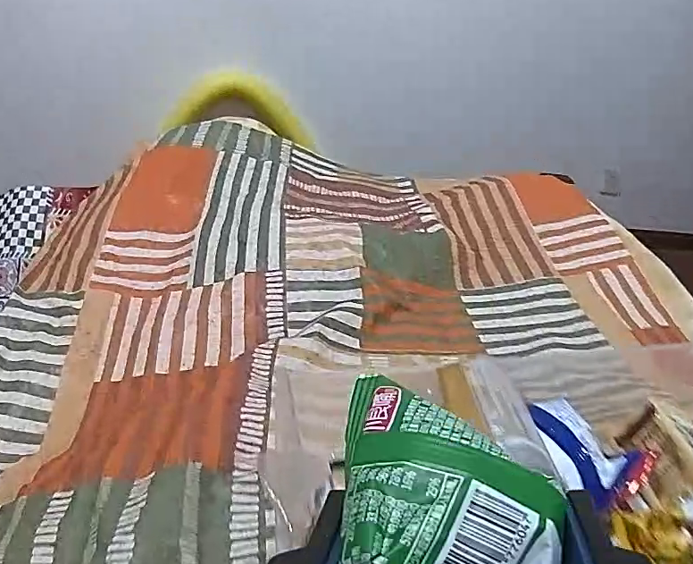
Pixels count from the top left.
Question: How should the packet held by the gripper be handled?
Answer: Grip gently, without crushing it.

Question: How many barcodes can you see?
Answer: There is one barcode in view.

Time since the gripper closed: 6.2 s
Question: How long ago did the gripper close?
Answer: The gripper closed 6.2 seconds ago.

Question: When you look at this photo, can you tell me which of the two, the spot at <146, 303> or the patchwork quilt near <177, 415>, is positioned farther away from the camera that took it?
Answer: the spot at <146, 303>

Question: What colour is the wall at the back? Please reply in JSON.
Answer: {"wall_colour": "grey"}

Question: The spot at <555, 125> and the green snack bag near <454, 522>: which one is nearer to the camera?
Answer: the green snack bag near <454, 522>

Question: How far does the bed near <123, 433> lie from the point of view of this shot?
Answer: approx. 357 millimeters

